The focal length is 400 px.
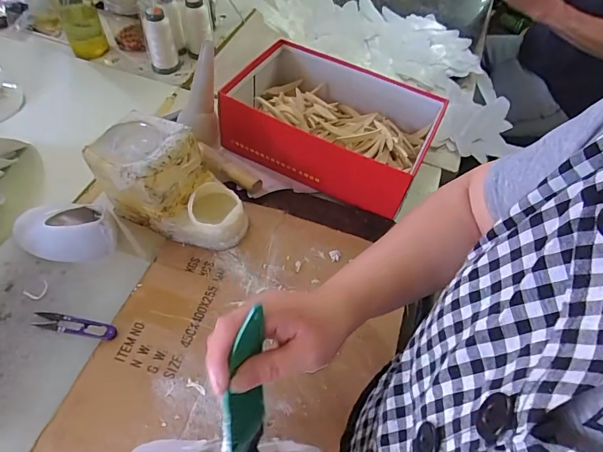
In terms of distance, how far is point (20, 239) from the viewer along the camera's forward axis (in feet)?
1.76

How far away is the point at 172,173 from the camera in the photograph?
20.46 inches

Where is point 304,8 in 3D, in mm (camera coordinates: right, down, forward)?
(6, -476, 881)

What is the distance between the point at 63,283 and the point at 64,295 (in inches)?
0.72

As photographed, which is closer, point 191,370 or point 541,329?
point 541,329

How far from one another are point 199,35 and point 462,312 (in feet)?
2.74

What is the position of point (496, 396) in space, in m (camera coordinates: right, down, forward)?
(0.098, 0.086, 0.202)

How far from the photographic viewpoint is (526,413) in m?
0.18

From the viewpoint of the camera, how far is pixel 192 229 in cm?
53.5

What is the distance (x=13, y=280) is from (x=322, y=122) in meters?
0.51

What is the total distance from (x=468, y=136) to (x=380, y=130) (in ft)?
0.78

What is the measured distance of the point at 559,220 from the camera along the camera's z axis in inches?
8.94

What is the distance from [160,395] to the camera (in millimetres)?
447

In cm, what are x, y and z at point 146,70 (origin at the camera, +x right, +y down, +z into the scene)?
(-32.3, -32.3, 83.8)

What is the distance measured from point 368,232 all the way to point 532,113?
829 mm

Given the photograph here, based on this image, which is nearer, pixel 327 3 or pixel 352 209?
pixel 352 209

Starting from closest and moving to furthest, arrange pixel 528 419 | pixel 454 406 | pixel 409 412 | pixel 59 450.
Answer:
pixel 528 419 < pixel 454 406 < pixel 409 412 < pixel 59 450

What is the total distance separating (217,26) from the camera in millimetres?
955

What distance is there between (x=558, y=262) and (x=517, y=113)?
3.572 feet

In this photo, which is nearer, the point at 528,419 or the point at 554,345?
the point at 528,419

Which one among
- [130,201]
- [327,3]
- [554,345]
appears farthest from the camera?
[327,3]

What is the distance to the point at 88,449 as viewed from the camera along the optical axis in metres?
0.42

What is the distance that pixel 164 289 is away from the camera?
523 mm
